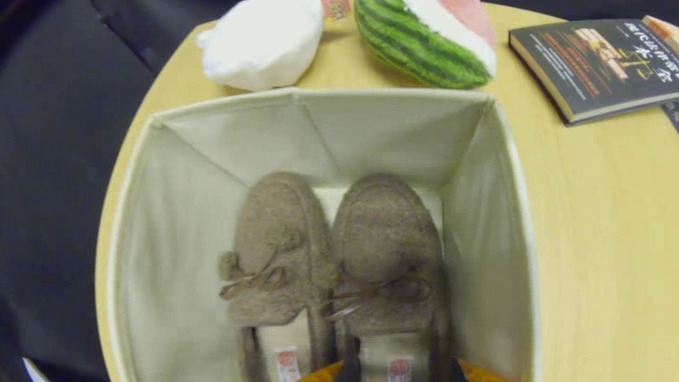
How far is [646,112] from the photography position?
0.276m

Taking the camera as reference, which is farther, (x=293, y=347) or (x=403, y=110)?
(x=293, y=347)

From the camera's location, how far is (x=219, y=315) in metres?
0.199

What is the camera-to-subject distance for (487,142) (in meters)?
0.137

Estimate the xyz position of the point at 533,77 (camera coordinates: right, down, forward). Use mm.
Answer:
(244, -190, 327)

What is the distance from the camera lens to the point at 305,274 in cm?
19.5

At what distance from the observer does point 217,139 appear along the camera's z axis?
7.39 inches

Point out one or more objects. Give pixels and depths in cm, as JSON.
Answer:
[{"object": "white plush", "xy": [263, 44], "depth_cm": 28.6}, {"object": "round table", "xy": [632, 266], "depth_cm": 20.9}]

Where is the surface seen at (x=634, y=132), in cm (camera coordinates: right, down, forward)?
(39.5, -12.0, 27.0)

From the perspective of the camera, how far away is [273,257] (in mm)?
205

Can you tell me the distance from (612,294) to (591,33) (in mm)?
405

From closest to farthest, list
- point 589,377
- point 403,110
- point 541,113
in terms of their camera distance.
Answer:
point 403,110
point 589,377
point 541,113

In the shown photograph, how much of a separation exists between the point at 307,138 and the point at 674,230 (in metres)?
0.441

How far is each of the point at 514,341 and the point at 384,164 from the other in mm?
160

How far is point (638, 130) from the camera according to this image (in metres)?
0.270

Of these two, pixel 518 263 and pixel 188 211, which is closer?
pixel 518 263

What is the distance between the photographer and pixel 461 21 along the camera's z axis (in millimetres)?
240

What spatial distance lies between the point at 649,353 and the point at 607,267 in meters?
0.153
